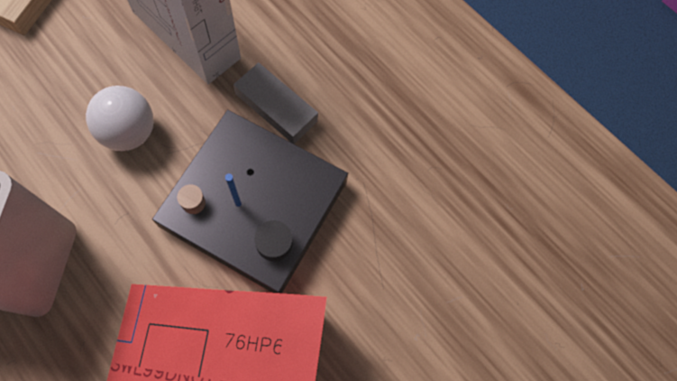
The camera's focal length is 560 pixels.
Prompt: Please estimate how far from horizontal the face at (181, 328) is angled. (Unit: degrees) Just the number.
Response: 28

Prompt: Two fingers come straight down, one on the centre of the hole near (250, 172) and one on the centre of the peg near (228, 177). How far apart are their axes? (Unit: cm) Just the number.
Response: 2.3

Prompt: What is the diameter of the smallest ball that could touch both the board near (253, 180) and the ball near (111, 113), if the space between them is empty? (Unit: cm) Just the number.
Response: 3.6

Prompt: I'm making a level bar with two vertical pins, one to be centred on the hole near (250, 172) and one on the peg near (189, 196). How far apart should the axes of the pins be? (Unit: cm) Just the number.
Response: 4.1

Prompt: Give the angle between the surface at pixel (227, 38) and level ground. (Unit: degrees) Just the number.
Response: 90

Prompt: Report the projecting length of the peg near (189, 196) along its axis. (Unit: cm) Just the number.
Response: 1.2

